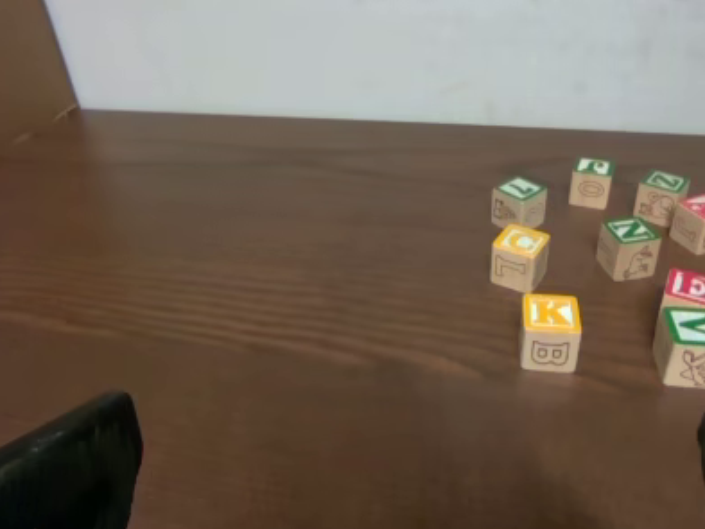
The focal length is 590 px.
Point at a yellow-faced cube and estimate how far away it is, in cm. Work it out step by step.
Position in the image: (551, 318)
Endpoints: (550, 294), (550, 372)
Size in the image = 372 - 294 = 78 px
Physical size ≈ 4.2 cm
Depth = focal length × physical size / size in the image = 590 × 4.2 / 78 = 31.8 cm
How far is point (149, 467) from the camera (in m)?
0.275
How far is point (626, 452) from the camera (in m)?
0.276
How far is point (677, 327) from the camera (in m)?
0.304
